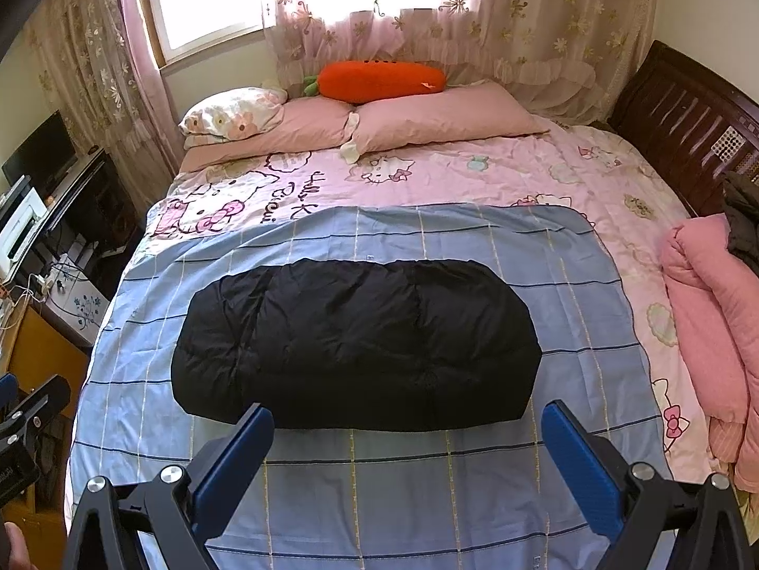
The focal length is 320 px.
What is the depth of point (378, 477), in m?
0.456
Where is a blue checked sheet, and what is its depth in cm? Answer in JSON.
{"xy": [356, 535], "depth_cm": 40.4}
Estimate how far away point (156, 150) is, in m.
1.032
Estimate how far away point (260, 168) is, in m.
0.910
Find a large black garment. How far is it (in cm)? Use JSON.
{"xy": [336, 343], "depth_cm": 41.9}
